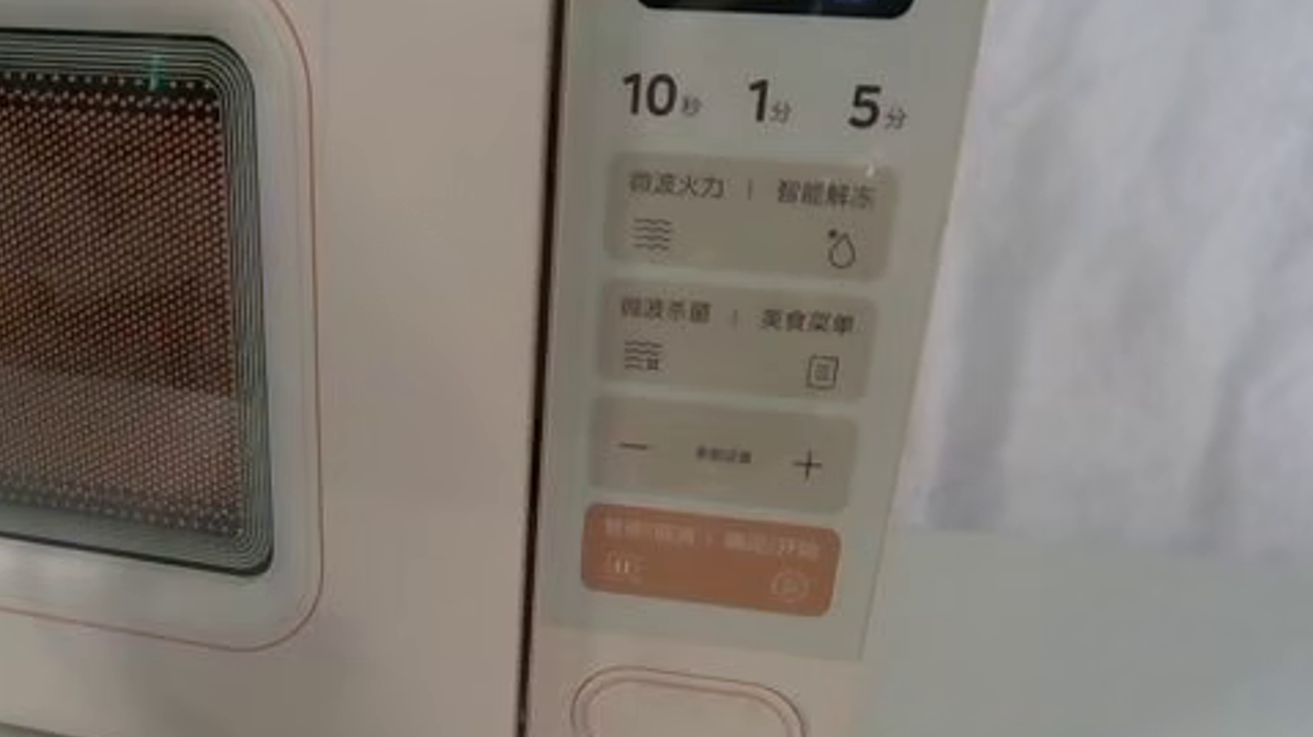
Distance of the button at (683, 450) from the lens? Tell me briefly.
Maybe 24.1 cm.
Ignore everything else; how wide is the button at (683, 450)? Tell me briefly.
Looks like 2.1 cm.
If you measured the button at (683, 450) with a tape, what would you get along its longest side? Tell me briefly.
5.6 cm end to end.
